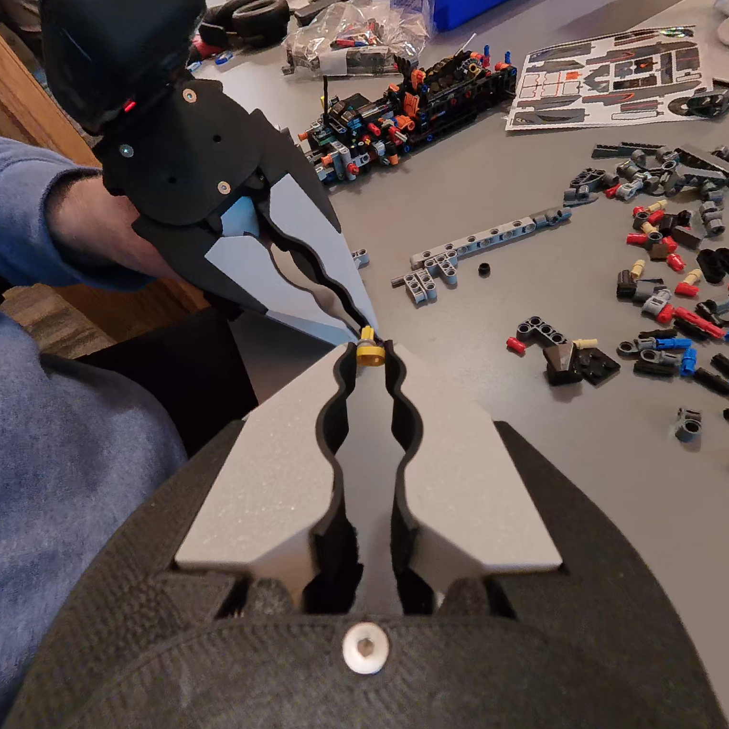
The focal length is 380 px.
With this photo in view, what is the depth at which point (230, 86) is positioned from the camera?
614mm

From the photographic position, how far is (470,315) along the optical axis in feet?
0.79

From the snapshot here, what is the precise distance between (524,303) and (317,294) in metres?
0.14

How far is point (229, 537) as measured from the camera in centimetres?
6.6

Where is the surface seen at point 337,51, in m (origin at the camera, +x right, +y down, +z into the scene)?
(-0.033, -0.390, 0.503)

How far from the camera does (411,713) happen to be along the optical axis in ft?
0.14

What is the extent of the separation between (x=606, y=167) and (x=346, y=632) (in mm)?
351

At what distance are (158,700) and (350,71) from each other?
2.026 ft

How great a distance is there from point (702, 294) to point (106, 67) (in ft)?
0.91

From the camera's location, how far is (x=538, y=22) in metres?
0.47

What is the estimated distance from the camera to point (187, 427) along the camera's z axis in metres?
0.35

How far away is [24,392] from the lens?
0.21 metres

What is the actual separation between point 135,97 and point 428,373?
6.14 inches

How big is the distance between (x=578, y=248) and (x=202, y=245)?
8.90 inches

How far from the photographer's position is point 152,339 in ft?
1.38

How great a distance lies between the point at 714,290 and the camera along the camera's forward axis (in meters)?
0.21

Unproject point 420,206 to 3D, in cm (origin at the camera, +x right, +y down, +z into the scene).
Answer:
(4.5, -12.7, 31.8)

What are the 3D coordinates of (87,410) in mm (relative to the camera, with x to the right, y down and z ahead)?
(-181, 31, 254)
